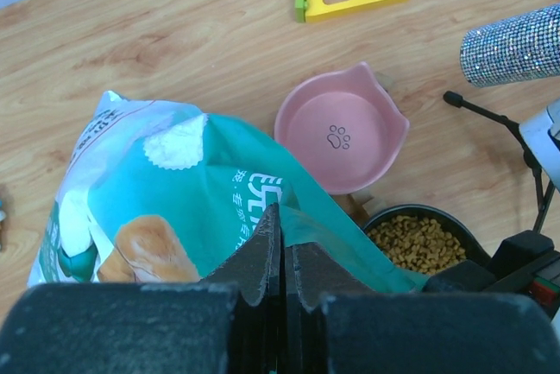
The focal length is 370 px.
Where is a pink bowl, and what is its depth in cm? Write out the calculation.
Position in the image: (342, 125)
Opposite edges: (306, 81), (377, 179)
Span in pixels = sqrt((377 - 306)^2 + (179 - 81)^2) = 121 px
Actual span ≈ 12.5 cm
Distance from the camera = focal length * actual span / span in pixels = 370 * 12.5 / 121 = 38.2 cm
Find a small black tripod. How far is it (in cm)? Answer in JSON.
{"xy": [453, 98], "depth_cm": 40.7}
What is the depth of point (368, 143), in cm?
39.5
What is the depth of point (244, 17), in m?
0.468
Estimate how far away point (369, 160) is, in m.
0.390
